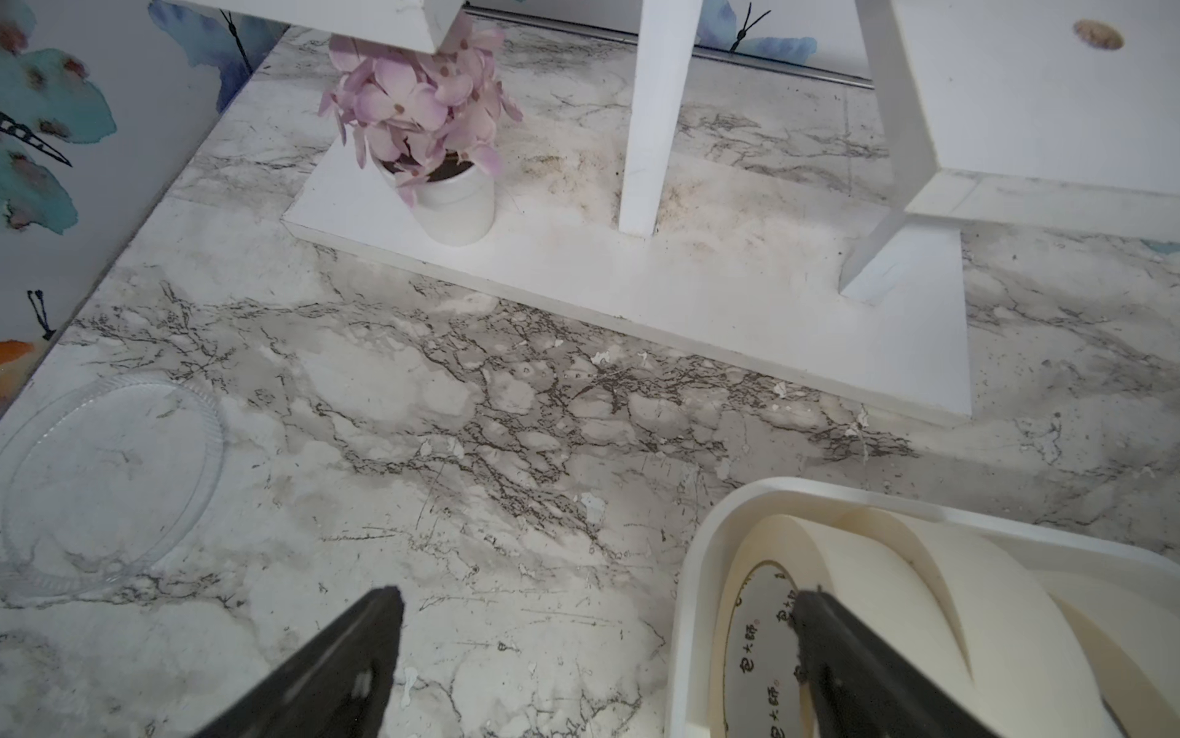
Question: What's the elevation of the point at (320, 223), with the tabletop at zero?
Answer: 16 millimeters

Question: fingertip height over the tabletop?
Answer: 143 millimeters

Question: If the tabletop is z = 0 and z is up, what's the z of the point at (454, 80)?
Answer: 122 millimeters

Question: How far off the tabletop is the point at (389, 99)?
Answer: 116 millimeters

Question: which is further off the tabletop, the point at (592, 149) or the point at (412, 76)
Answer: the point at (412, 76)

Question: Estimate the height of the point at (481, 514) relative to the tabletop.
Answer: 0 millimeters

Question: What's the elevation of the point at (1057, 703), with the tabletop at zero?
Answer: 122 millimeters

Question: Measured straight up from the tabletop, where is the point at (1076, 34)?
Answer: 164 millimeters

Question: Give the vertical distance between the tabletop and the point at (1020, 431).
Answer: 0 millimeters

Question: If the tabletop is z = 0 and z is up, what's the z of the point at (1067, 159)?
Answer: 164 millimeters

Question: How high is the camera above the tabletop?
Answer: 250 millimeters

